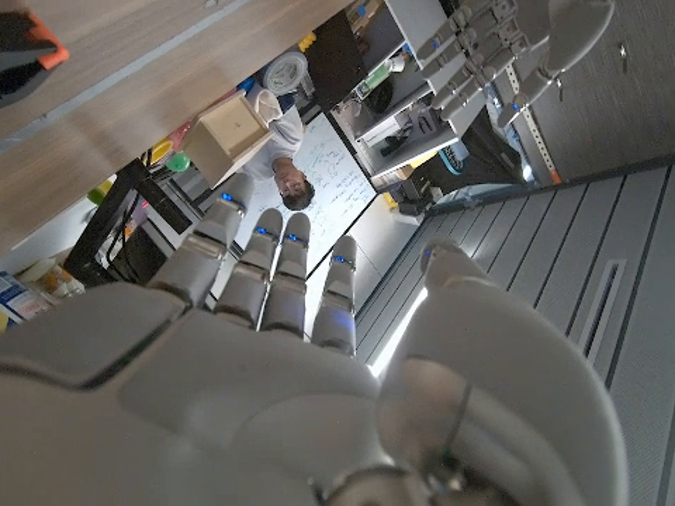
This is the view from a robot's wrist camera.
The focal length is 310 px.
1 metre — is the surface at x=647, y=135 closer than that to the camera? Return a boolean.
False
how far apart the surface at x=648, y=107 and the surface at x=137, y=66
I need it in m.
2.63
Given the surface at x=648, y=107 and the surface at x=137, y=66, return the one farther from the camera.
surface at x=648, y=107
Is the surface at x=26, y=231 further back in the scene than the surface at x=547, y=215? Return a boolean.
False
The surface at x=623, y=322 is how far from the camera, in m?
1.42
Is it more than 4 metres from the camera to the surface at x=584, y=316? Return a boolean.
False
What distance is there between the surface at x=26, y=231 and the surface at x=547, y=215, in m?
2.63
